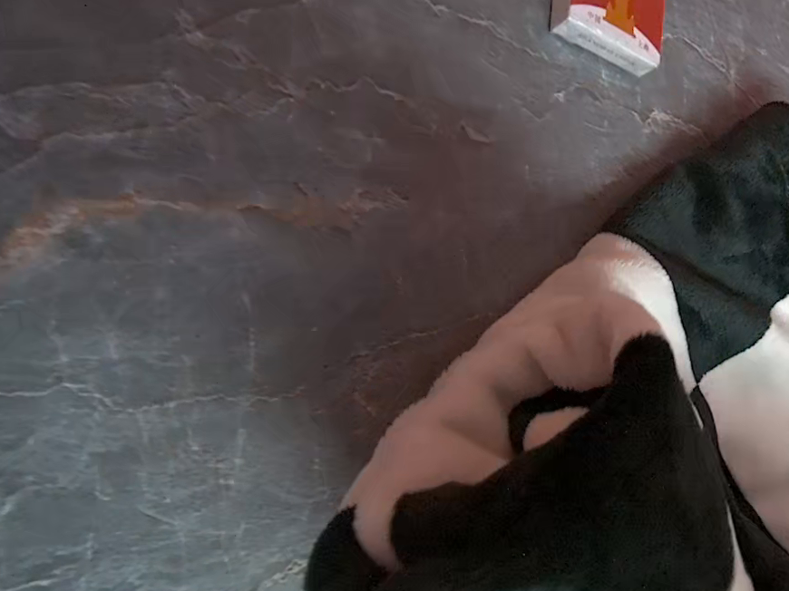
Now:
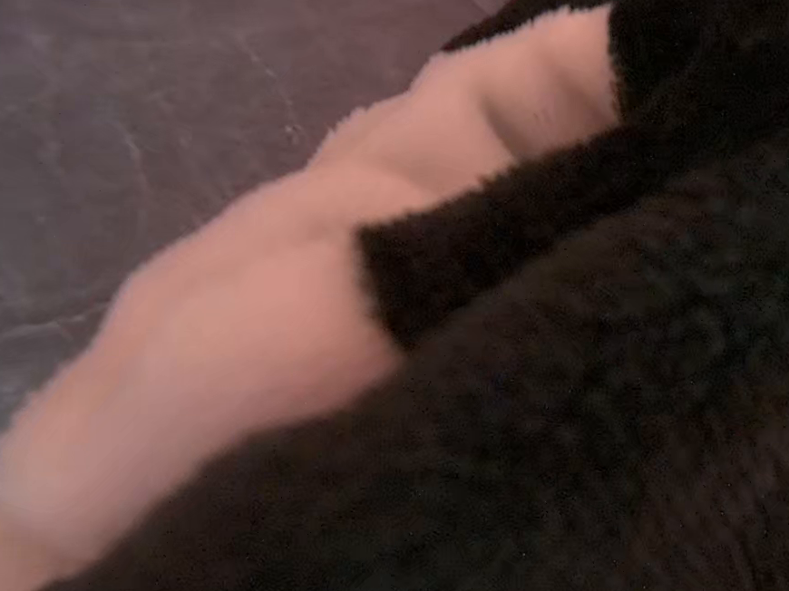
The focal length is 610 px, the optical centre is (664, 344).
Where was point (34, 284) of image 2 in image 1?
[422, 314]
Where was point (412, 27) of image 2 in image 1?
[573, 213]
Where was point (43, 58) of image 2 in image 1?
[440, 220]
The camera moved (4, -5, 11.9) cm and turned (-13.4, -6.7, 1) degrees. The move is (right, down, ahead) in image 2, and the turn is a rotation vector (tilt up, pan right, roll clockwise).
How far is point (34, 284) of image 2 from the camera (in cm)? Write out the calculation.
Match in image 1: (422, 314)
Lens distortion: small
Corrected for the turn = (422, 314) rotated by (13.4, 6.7, -1) degrees = (492, 174)
Shift in x = 492 - 34 = 458 px
Pixels from centre = 492 - 664 = -172 px
Depth = (focal length · move right - pixels from centre · move ahead) / shift = (610 · 4 - (-172) · 11.9) / 458 = (2440 - (-2046.8)) / 458 = 4486.8 / 458 = 9.8 cm
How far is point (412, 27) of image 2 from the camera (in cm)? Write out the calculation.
Match in image 1: (573, 213)
Lens distortion: small, but non-square pixels can throw off triangulation
Depth by eye ≈ 12.4 cm
